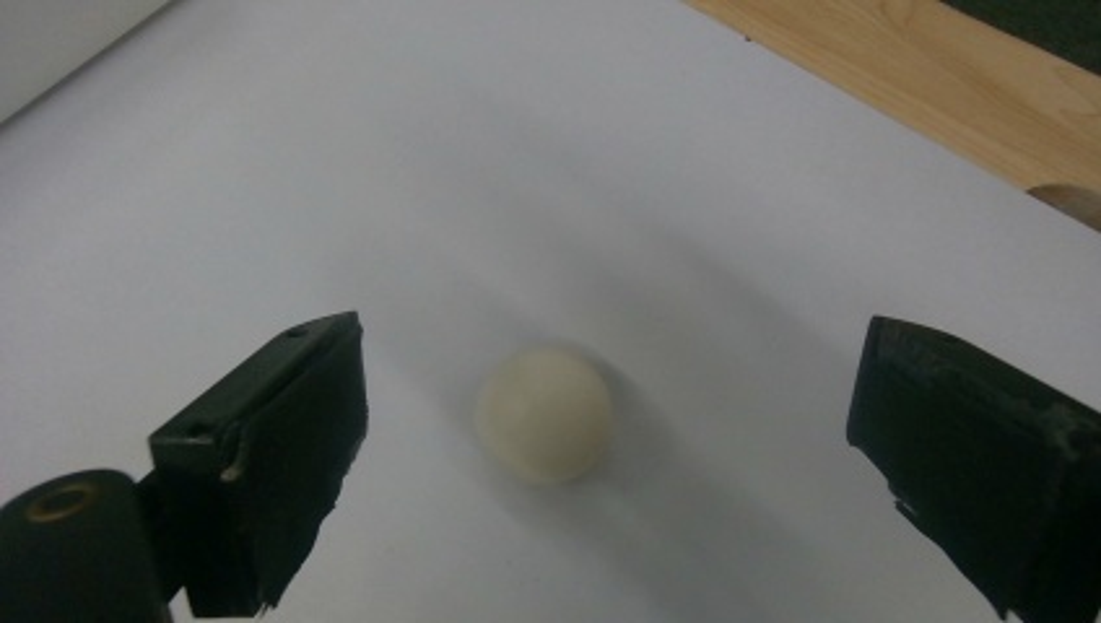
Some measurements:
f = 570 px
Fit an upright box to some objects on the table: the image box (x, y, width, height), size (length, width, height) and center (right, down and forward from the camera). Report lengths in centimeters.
1. white ball: [475, 348, 138, 135]; [3.7, 3.5, 3.7]; [-0.1, 3.3, 17.2] cm

